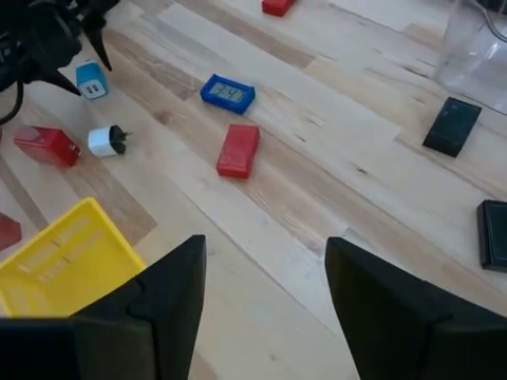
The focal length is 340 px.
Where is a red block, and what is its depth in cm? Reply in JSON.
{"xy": [240, 146], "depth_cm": 38.2}
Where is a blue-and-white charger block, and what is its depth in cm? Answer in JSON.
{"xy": [90, 77], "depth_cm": 46.1}
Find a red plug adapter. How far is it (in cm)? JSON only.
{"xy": [48, 146], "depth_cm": 39.5}
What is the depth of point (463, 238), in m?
0.313
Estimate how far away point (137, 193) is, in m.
0.394
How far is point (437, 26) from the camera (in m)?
0.444
